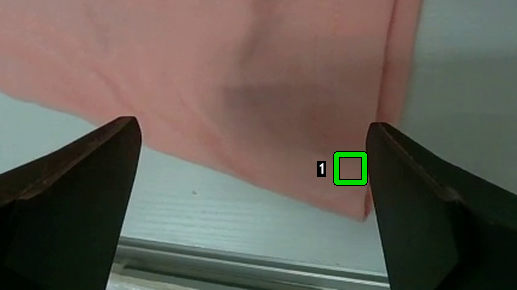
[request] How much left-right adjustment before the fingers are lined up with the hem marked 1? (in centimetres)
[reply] About 3.9 cm to the right, I think.
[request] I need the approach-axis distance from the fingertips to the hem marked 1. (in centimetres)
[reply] About 1.4 cm, forward only.
